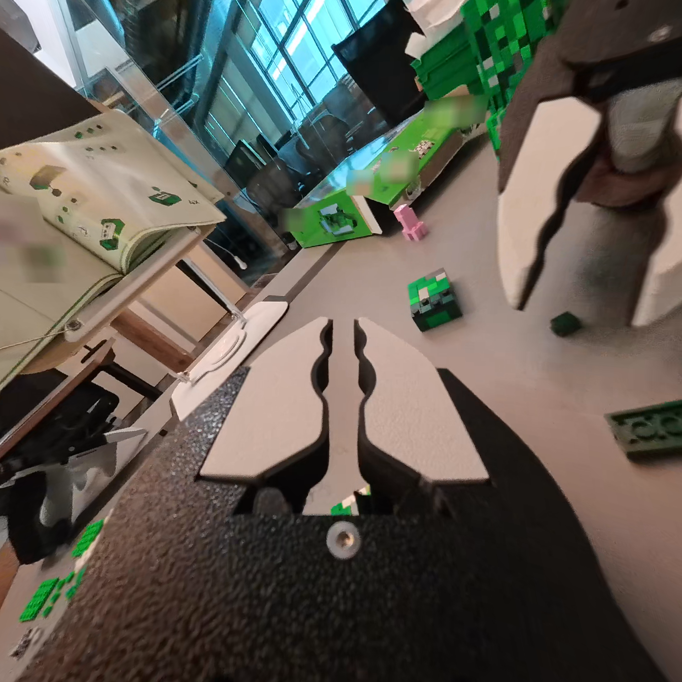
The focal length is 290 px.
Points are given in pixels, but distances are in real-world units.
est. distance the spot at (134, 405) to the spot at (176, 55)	192.0 in
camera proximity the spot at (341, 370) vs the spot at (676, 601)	The spot at (676, 601)
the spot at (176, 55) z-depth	161.0 in
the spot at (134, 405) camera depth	130.1 in
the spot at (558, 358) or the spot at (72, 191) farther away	The spot at (72, 191)
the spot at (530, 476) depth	2.5 in
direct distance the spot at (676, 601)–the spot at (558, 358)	3.7 in
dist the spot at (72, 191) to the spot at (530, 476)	18.7 in
